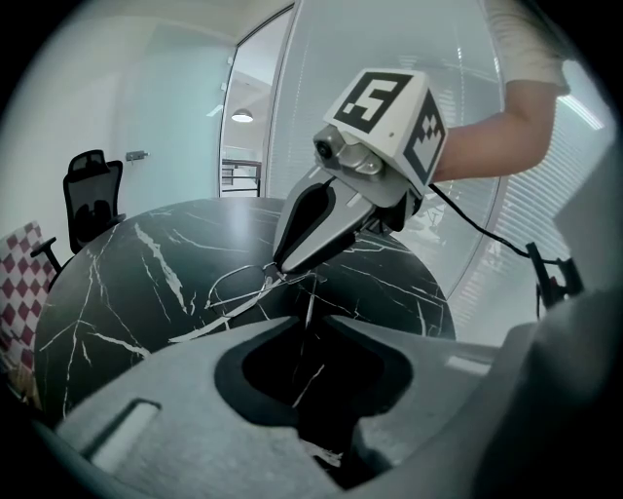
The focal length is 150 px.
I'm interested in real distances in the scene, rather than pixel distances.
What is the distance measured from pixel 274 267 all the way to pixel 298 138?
0.761m

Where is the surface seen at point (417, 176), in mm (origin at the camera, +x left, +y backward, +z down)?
(-73, -82, -47)

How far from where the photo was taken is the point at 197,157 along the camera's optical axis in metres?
1.152

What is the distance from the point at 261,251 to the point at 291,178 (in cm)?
66.2

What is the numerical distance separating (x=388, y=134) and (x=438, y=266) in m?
0.621

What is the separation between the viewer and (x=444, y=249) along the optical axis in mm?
435

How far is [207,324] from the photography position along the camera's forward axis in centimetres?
10.9

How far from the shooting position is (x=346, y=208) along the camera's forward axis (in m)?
0.115

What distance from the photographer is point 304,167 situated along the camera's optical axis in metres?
0.703

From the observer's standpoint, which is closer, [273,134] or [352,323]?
[352,323]

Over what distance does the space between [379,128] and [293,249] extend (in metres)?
0.115

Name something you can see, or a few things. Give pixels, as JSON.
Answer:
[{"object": "glasses", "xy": [238, 287]}]

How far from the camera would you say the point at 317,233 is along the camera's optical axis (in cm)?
12.6

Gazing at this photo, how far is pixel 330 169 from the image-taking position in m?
0.132

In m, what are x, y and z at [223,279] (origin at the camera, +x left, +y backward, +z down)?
(0.107, -0.164, 0.041)

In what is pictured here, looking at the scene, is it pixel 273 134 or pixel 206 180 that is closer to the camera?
pixel 273 134

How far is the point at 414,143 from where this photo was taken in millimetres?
65

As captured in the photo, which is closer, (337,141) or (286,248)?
(337,141)
